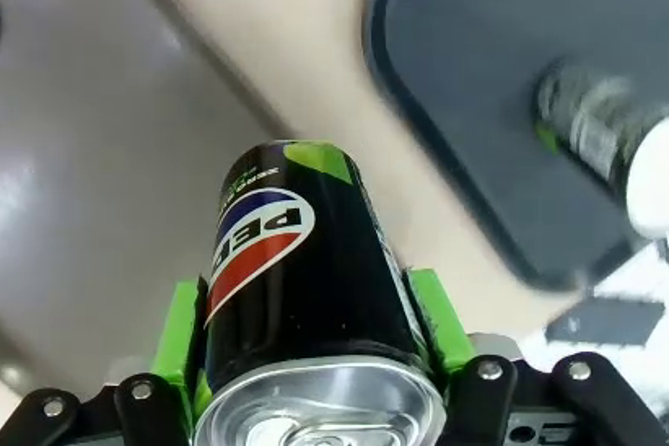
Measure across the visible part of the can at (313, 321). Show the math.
Real span ≈ 4.4 cm
Edge pixels: (207, 318), (418, 324)
Span in pixels = √((418 − 207)² + (324 − 318)²) = 211 px
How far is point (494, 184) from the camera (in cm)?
34.9
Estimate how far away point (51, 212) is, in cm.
34.9
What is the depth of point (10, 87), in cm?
31.7
